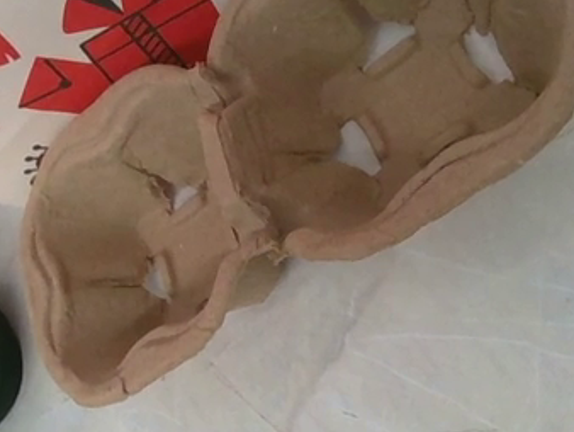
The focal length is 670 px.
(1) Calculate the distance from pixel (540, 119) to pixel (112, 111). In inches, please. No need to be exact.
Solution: 6
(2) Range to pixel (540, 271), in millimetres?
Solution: 196
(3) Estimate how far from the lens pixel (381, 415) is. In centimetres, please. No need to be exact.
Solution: 21
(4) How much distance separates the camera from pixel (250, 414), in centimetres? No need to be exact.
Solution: 24
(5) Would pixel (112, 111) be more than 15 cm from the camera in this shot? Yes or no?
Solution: Yes
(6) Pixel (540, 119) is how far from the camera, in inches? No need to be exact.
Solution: 6
